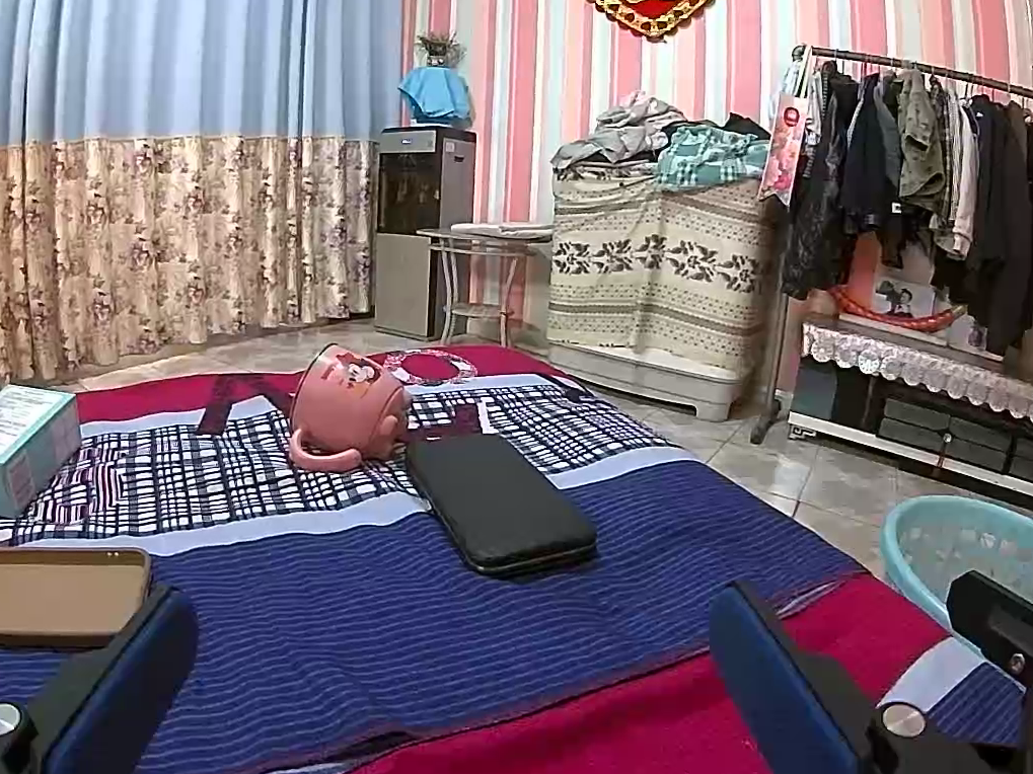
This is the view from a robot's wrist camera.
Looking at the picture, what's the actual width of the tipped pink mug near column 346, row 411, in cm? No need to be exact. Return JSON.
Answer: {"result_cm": 8}
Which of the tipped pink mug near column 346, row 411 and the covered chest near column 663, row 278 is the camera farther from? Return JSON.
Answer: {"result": "covered chest"}
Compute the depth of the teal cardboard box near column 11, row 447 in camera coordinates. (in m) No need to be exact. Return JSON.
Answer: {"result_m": 0.34}
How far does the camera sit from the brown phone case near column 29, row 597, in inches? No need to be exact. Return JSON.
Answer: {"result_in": 11}
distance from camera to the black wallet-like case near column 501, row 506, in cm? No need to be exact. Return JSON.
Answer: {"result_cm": 38}
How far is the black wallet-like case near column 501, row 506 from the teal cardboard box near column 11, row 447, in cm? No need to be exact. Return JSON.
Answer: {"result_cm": 33}
